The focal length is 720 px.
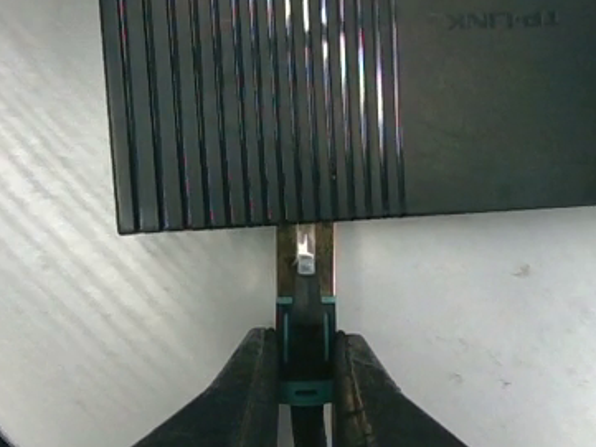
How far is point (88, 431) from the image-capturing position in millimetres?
153

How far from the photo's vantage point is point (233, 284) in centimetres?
15.2

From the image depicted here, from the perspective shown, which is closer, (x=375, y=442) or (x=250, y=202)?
(x=375, y=442)

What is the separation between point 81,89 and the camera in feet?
0.492

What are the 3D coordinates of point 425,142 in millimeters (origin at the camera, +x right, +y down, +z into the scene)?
(23, -14, 129)

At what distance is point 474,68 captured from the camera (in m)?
0.128

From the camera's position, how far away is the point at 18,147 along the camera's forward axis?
150 mm

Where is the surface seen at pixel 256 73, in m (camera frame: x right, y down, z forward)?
(-0.007, -0.027, 0.129)

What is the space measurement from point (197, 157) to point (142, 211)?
1.4 cm

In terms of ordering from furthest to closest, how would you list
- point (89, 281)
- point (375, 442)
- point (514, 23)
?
point (89, 281), point (514, 23), point (375, 442)

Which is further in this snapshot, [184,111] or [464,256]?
[464,256]

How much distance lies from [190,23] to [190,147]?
0.022m

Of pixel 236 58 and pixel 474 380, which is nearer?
pixel 236 58

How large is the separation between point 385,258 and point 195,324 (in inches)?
1.68

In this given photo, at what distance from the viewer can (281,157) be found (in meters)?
0.130

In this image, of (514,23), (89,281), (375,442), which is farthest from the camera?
(89,281)

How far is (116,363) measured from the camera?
0.152m

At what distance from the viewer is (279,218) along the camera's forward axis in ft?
0.428

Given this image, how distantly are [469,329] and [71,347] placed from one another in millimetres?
85

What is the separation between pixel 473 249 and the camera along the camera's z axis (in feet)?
0.503

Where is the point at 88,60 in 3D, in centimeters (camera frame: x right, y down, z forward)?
(-4.3, -3.3, 15.0)

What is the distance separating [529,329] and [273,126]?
73 millimetres

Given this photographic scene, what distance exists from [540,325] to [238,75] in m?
0.084
